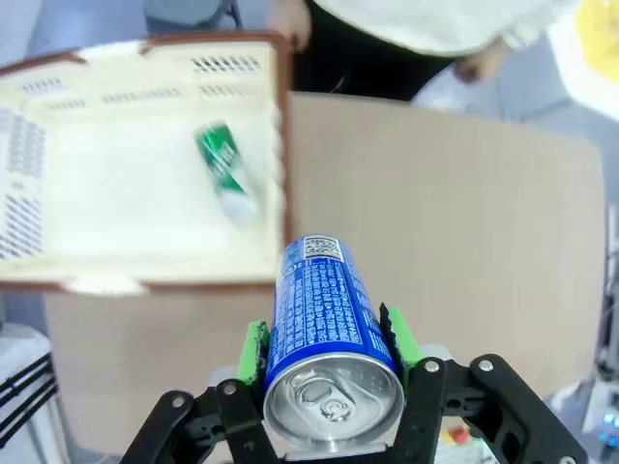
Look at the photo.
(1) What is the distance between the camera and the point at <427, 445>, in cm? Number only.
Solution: 7.7
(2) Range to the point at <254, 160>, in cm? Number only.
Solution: 50.8
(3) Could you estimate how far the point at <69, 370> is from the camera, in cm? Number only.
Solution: 46.3
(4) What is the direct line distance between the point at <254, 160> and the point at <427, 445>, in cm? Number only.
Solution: 47.7
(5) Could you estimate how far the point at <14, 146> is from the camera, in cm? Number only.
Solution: 34.5
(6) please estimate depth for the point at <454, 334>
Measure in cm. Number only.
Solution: 57.9
